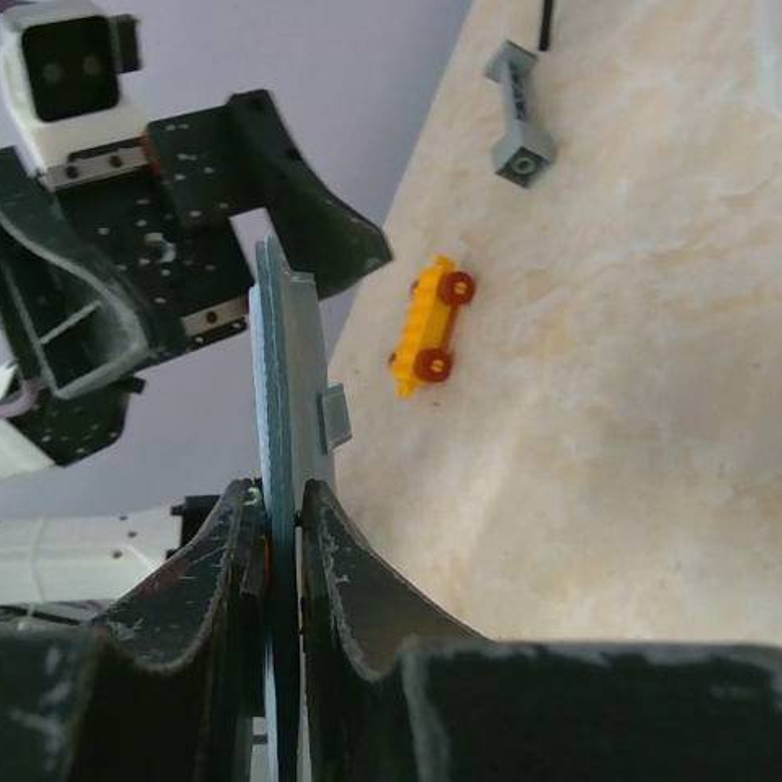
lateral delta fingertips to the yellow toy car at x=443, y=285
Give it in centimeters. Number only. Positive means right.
11.7
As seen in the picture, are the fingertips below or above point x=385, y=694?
above
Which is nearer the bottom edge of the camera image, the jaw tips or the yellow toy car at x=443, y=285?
the jaw tips
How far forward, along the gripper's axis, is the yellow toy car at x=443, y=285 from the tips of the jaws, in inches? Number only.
13.7
